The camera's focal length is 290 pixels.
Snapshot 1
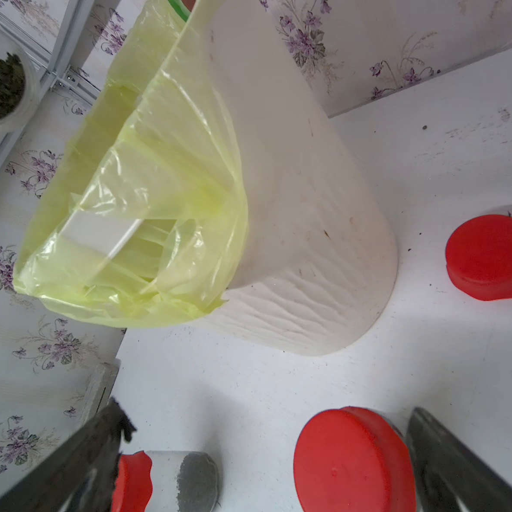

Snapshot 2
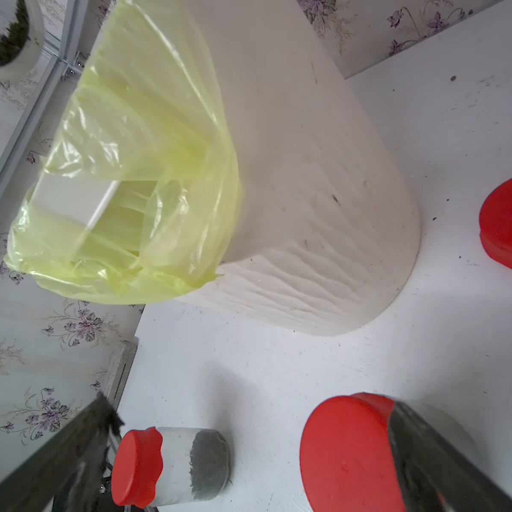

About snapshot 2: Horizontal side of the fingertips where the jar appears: left
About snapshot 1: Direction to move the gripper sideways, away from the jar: right.
